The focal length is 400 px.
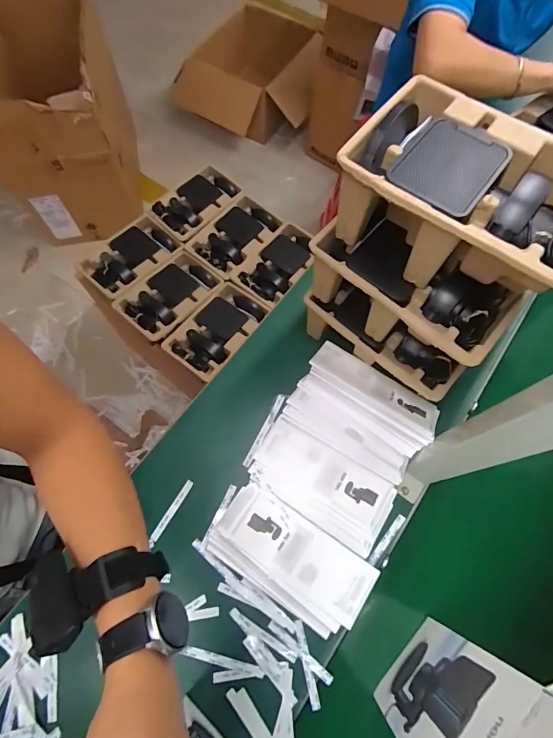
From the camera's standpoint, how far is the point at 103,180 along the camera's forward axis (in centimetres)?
134.2

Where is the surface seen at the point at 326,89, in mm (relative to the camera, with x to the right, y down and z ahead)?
(195, -1098, 1550)

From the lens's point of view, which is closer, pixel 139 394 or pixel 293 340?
pixel 293 340

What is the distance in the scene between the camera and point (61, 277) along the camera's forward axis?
153.6 cm

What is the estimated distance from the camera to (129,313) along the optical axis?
2.919ft

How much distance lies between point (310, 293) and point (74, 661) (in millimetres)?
572

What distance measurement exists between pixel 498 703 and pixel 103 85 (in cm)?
190.5

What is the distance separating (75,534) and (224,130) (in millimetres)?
1943

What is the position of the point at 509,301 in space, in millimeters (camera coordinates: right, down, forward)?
(262, -76, 444)

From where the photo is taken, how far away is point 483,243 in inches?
12.55

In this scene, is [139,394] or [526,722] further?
[139,394]

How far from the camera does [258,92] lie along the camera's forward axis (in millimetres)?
1639

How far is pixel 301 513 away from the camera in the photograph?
0.52 metres

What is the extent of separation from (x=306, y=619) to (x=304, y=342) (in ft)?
1.26

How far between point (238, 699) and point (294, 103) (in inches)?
76.22

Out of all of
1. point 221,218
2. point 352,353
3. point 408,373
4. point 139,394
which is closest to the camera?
point 408,373

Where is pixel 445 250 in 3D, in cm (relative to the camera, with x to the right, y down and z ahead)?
(15.8, -11.1, 37.0)

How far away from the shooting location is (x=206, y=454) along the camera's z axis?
595 mm

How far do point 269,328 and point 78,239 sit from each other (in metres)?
1.27

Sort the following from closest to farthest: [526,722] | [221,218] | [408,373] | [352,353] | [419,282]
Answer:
[526,722]
[419,282]
[408,373]
[352,353]
[221,218]

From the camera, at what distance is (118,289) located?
2.985ft

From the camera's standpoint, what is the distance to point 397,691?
0.44 meters

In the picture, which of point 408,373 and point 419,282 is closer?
point 419,282
